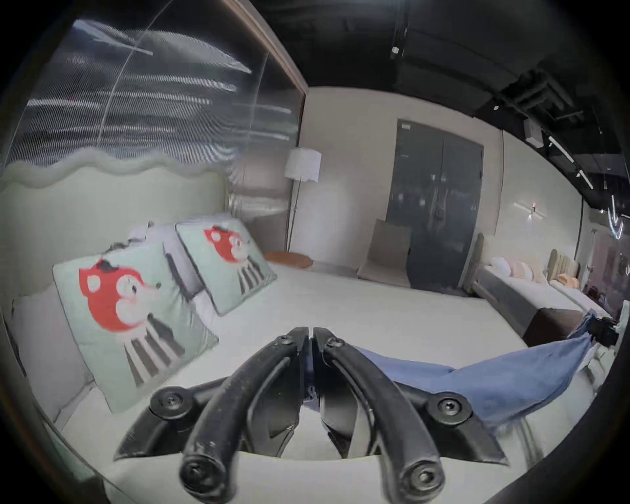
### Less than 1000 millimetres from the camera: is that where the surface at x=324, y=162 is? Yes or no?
no

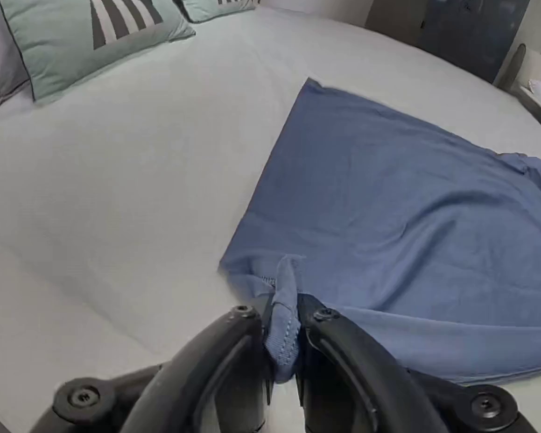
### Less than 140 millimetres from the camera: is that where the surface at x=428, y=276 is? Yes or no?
no

